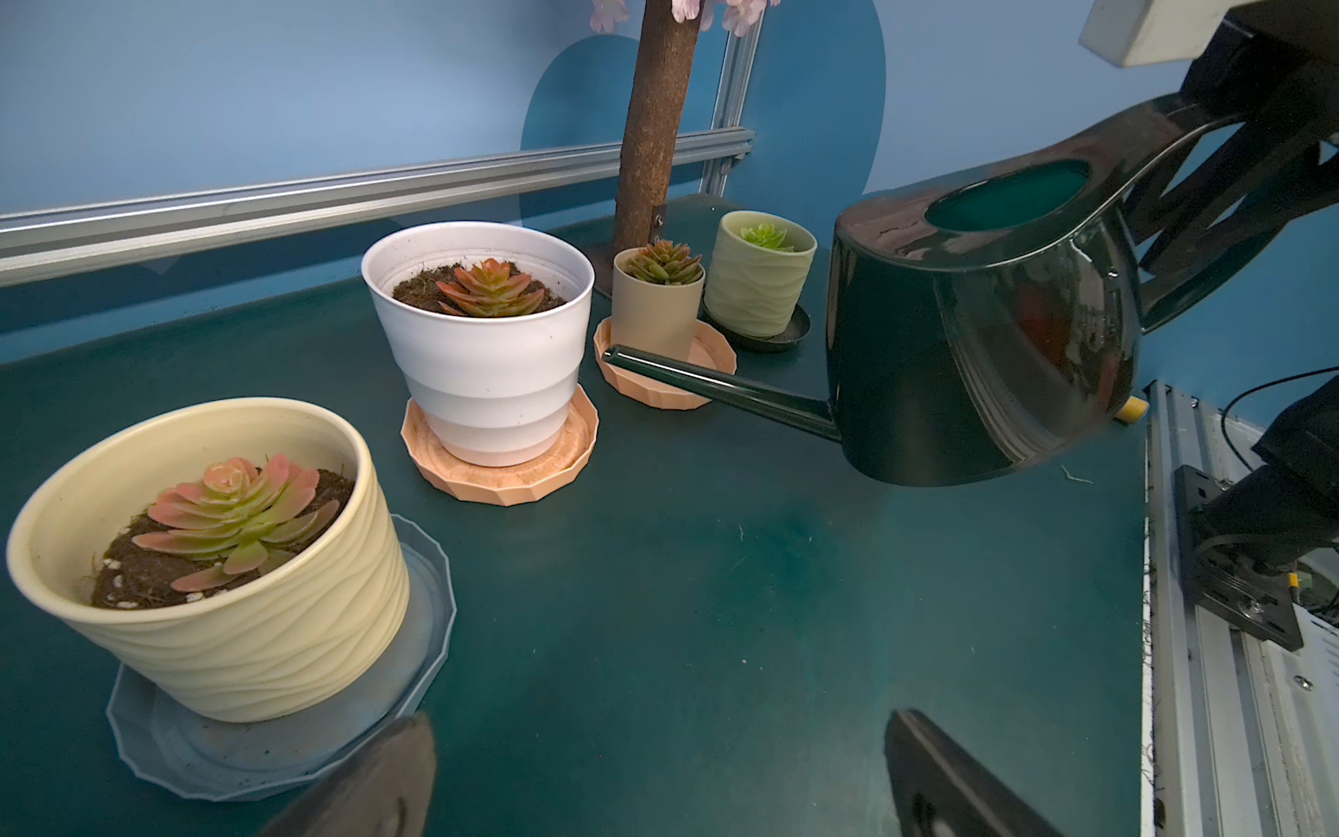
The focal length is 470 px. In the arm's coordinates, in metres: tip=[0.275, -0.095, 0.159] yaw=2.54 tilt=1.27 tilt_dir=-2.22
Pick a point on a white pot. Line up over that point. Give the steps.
White pot: pixel (485, 376)
Where the gripper would land: below the image
Error right in the image ≈ -0.088 m
Error up in the image ≈ 0.180 m
Image right, in the arm's axes = (cos(yaw), sin(yaw)) = (cos(2.54), sin(2.54)) = (-0.824, 0.566)
Image up, in the arm's axes = (-sin(yaw), cos(yaw)) = (-0.566, -0.824)
Move = error right × image right + error up × image up = -0.088 × (-0.824, 0.566) + 0.180 × (-0.566, -0.824) = (-0.029, -0.198) m
New position = tip + move = (0.275, -0.095) + (-0.029, -0.198) = (0.246, -0.293) m
Distance to move = √((-0.029)² + (-0.198)²) = 0.200 m
Lined up before moving (within 0.02 m)? 0.200 ≥ 0.02, so no
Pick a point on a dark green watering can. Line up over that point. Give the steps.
Dark green watering can: pixel (972, 348)
Where the gripper would land: below the image
Error right in the image ≈ 0.141 m
Error up in the image ≈ 0.145 m
Image right, in the arm's axes = (cos(yaw), sin(yaw)) = (cos(2.54), sin(2.54)) = (-0.824, 0.566)
Image up, in the arm's axes = (-sin(yaw), cos(yaw)) = (-0.566, -0.824)
Move = error right × image right + error up × image up = 0.141 × (-0.824, 0.566) + 0.145 × (-0.566, -0.824) = (-0.198, -0.040) m
New position = tip + move = (0.275, -0.095) + (-0.198, -0.040) = (0.077, -0.135) m
Distance to move = √((-0.198)² + (-0.040)²) = 0.202 m
Lined up before moving (within 0.02 m)? 0.202 ≥ 0.02, so no
